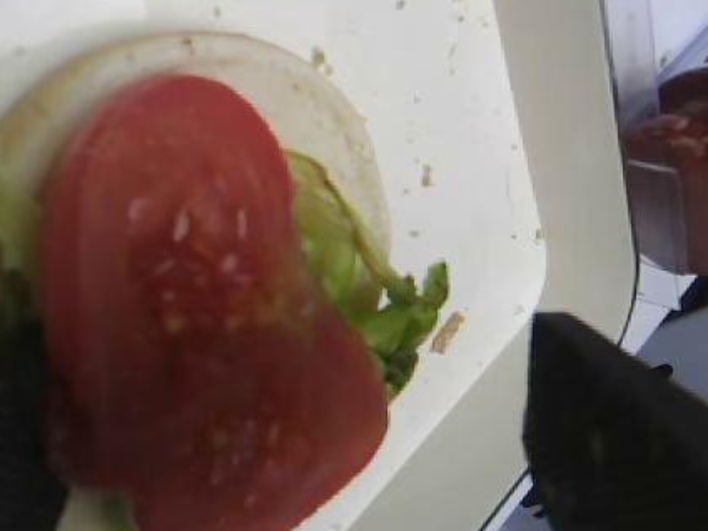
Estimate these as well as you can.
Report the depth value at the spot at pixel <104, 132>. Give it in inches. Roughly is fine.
Close to 4 in.

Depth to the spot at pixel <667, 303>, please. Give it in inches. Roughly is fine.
The camera is 10 in from the spot at pixel <667, 303>.

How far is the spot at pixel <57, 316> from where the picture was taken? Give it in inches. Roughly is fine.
I'd say 4 in.

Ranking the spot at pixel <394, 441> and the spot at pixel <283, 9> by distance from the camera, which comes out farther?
That would be the spot at pixel <394, 441>.

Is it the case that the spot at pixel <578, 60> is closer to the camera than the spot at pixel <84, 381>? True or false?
false

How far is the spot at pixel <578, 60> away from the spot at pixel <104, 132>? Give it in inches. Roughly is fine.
The distance is about 5 in.

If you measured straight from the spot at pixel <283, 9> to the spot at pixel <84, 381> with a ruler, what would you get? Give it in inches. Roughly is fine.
Close to 3 in.

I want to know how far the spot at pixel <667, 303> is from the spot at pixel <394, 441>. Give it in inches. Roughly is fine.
I get 4 in.

